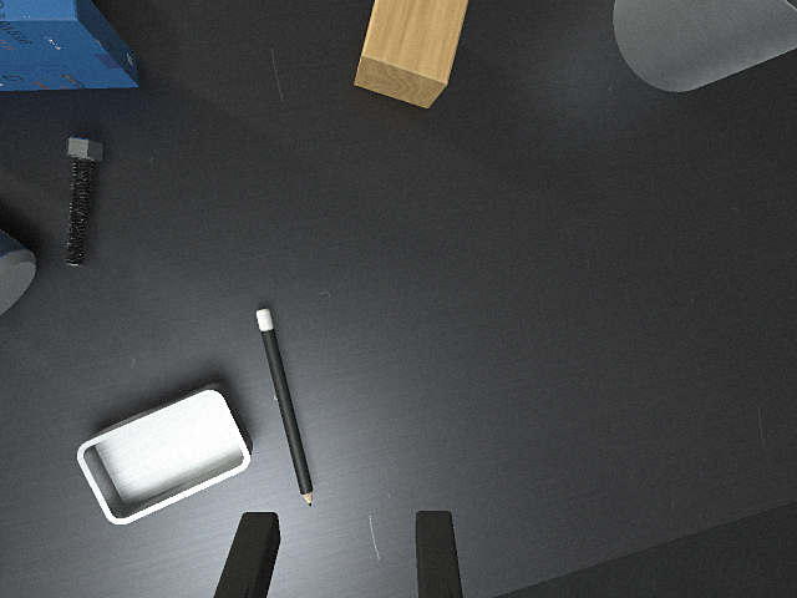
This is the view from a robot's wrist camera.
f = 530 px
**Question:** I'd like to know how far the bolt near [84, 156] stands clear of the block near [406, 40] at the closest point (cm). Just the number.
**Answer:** 14.2

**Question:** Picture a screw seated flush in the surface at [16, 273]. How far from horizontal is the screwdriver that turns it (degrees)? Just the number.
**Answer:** 0

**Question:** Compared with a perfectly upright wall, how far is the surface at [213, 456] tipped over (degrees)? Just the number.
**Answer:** 90

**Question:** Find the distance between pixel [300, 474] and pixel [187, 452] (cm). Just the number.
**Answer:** 6.7

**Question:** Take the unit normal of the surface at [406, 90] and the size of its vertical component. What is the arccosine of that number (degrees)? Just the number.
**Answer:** 90

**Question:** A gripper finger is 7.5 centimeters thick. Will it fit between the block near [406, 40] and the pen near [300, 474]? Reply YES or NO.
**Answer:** YES

